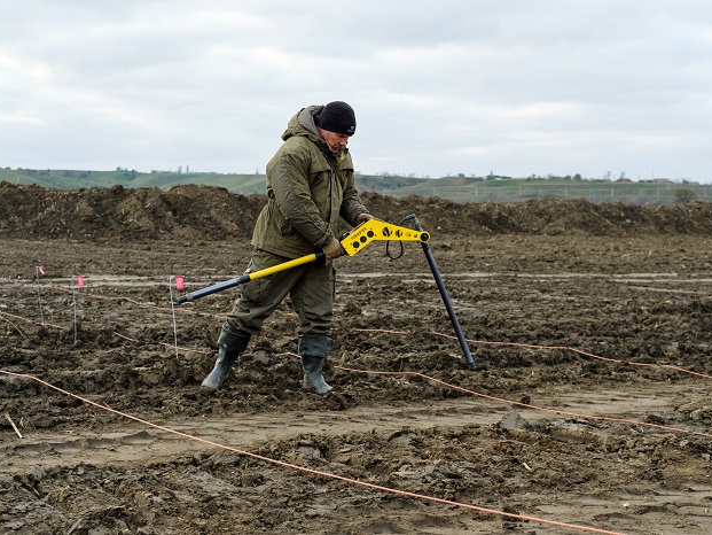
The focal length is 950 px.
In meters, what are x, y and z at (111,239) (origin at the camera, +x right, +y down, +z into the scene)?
(-6.78, -0.78, 26.17)

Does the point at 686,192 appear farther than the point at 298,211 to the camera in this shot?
Yes

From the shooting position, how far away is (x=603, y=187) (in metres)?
54.1

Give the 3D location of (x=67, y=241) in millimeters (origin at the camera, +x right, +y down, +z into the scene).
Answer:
(-7862, -702, 25616)

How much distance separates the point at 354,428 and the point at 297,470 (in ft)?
3.98

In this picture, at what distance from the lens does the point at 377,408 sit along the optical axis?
7.58 m

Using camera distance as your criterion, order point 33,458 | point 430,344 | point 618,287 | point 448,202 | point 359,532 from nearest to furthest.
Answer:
1. point 359,532
2. point 33,458
3. point 430,344
4. point 618,287
5. point 448,202

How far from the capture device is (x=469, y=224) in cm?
3096

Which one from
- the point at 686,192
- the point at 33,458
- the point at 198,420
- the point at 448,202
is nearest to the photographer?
the point at 33,458

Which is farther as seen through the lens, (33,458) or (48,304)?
(48,304)

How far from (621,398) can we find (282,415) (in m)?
3.02

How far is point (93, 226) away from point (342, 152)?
2099 cm

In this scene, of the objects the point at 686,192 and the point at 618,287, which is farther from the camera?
the point at 686,192

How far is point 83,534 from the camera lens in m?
4.58

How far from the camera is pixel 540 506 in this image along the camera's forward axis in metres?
5.23

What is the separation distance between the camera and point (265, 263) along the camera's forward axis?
7.57m

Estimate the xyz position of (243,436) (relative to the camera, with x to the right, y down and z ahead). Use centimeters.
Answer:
(-78, 117, 655)

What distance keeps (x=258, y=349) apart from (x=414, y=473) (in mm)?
3765

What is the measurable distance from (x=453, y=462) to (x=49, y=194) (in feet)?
82.8

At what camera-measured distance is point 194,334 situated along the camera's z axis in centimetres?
1033

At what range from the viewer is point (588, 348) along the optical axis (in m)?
10.3

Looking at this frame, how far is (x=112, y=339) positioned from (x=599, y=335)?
5563 millimetres

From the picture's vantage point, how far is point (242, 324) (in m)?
7.60
